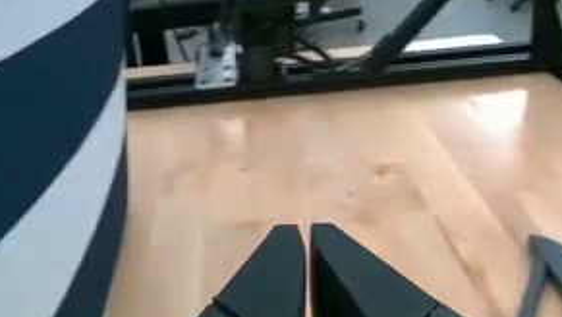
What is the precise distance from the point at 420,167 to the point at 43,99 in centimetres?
42.9

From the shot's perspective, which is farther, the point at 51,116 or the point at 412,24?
the point at 412,24

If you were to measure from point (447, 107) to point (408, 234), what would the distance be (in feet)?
0.901

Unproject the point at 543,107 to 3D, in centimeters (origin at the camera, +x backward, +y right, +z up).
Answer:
(-71.5, 29.2, 5.8)

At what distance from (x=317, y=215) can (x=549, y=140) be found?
264 mm

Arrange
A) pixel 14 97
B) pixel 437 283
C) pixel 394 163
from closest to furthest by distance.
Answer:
1. pixel 14 97
2. pixel 437 283
3. pixel 394 163

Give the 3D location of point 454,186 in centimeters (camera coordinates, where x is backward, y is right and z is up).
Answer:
(-57.0, 15.4, -2.4)

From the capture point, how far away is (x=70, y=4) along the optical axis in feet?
0.849

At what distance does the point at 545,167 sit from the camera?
0.589 metres

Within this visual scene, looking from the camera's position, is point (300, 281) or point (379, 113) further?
point (379, 113)

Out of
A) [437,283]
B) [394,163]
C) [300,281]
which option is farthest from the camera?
[394,163]

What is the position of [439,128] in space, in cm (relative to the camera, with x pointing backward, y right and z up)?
(-68.5, 16.9, 3.3)

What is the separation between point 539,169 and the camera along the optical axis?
0.586m

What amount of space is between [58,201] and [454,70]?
64.7cm

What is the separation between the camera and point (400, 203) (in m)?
0.549

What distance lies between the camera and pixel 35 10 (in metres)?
0.225

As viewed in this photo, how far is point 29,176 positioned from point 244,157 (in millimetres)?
422

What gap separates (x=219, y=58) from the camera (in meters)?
0.872

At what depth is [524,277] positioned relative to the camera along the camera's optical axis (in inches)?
17.56

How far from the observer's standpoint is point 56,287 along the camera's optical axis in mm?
275

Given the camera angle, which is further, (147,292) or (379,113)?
(379,113)

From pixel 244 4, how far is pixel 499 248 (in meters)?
0.433

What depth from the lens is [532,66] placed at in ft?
2.685
